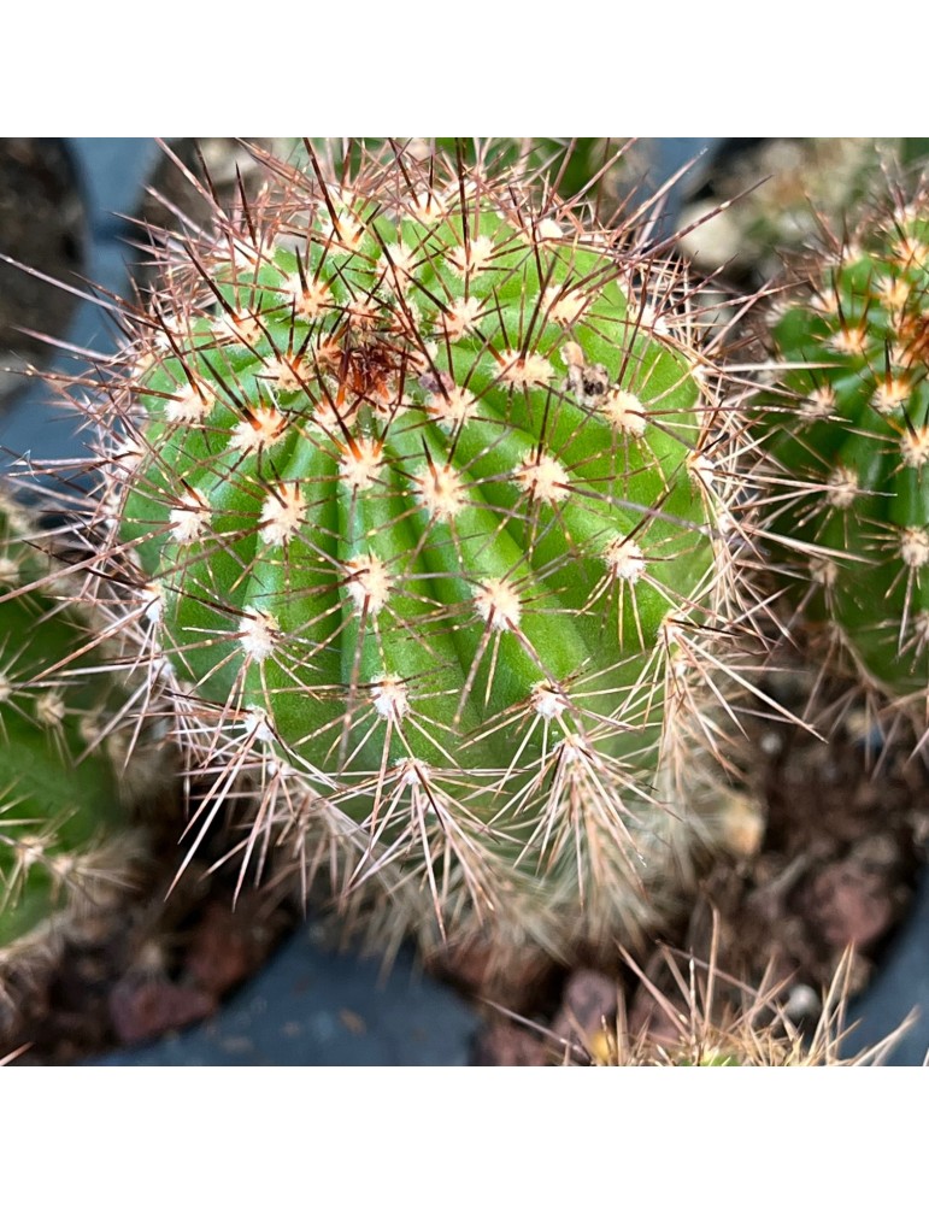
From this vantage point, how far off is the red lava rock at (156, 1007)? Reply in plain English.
The red lava rock at (156, 1007) lies at roughly 18.9 cm from the camera.
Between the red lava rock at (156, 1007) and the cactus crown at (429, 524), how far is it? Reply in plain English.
Straight-line distance, the cactus crown at (429, 524) to the red lava rock at (156, 1007): 9.0 cm.
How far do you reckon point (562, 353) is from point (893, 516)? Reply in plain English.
Point (893, 516) lies at a distance from point (562, 353) of about 3.8 cm.
